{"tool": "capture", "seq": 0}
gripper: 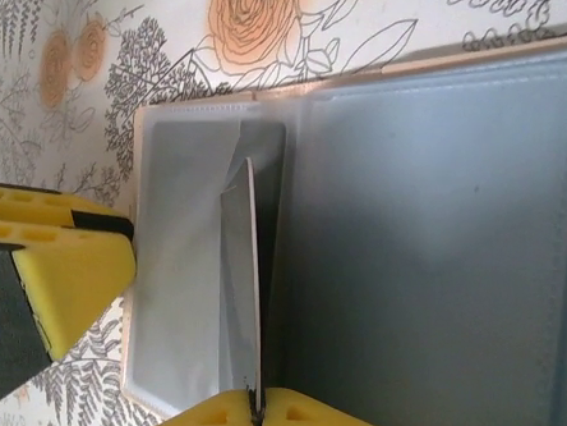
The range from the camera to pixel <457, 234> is 3.9 inches.
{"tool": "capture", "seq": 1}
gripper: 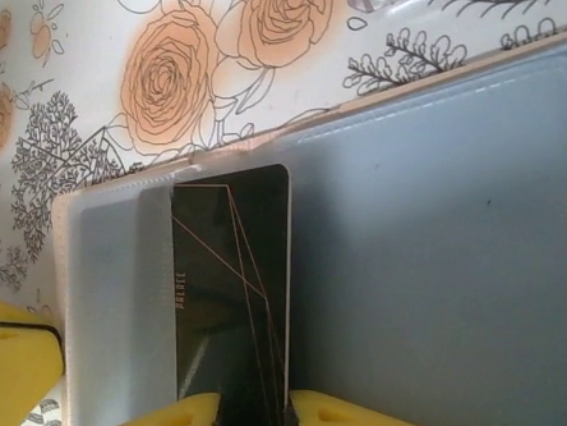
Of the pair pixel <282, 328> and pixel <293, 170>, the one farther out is pixel <293, 170>.
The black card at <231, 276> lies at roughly 3.7 inches from the camera.
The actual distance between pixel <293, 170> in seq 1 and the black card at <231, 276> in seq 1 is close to 1.2 inches.
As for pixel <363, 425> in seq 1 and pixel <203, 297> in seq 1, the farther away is pixel <203, 297> in seq 1.
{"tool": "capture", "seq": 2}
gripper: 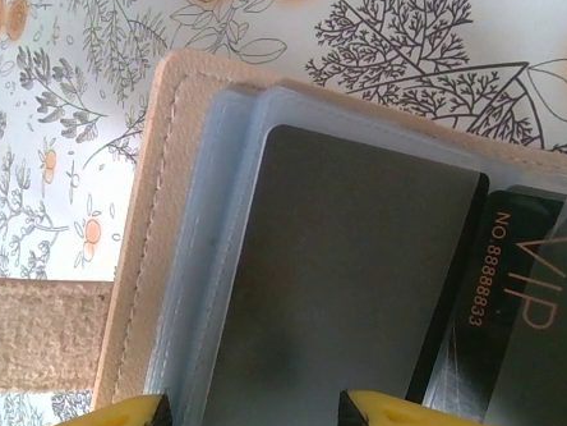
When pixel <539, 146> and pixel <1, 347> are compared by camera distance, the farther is pixel <539, 146>.
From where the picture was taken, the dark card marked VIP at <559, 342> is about 3.8 inches away.
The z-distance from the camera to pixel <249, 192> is 3.2 inches.
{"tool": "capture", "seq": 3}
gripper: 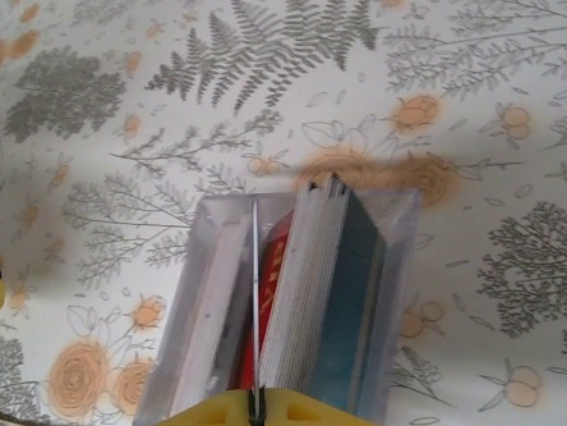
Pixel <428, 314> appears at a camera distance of 8.4 inches.
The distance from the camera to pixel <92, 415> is 9.9 inches.
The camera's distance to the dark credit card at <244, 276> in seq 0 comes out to 4.3 inches.
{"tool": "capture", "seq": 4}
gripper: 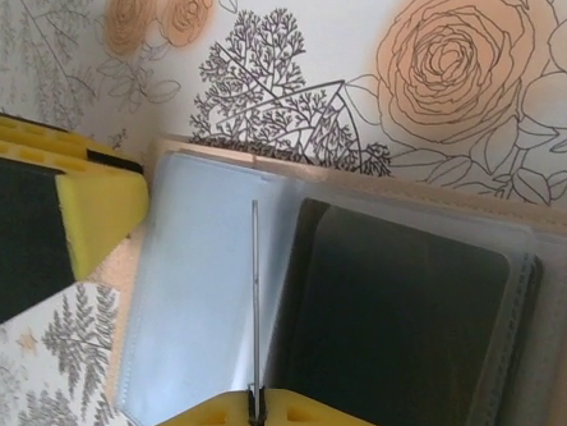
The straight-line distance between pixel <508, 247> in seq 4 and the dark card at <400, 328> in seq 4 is 1.1 inches.
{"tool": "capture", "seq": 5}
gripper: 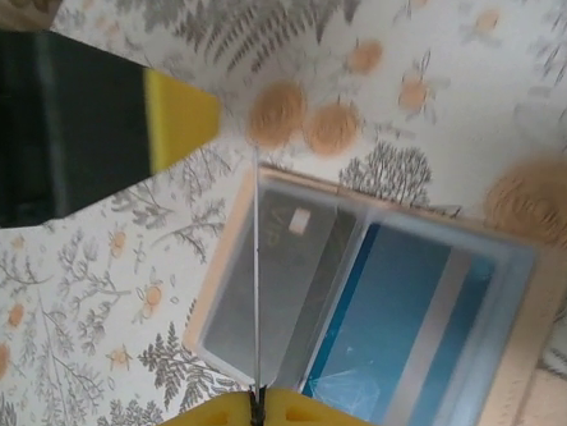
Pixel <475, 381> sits 7.0 inches from the camera.
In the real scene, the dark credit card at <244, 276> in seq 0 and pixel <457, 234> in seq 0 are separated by 1.8 inches, point to point.
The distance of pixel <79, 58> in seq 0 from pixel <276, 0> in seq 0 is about 5.0 inches.
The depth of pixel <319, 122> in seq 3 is 10.8 inches.
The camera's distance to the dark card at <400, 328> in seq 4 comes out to 4.4 inches.
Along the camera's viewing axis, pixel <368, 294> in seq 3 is 7.0 inches out.
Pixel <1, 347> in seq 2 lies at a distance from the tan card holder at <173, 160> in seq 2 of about 1.6 inches.
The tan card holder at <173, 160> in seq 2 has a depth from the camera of 3.1 inches.
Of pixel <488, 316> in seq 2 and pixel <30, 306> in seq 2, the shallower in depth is pixel <30, 306> in seq 2.
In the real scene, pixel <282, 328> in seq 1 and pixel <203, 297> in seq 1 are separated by 0.8 inches, point to point.
